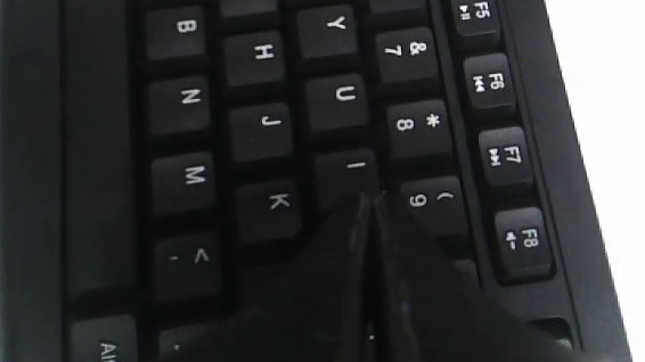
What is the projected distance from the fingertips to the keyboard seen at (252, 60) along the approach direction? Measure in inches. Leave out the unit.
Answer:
1.4
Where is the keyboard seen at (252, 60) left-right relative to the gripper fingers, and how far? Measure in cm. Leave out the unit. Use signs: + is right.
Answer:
-2.9
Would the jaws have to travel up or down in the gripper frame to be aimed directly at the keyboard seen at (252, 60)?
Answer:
up
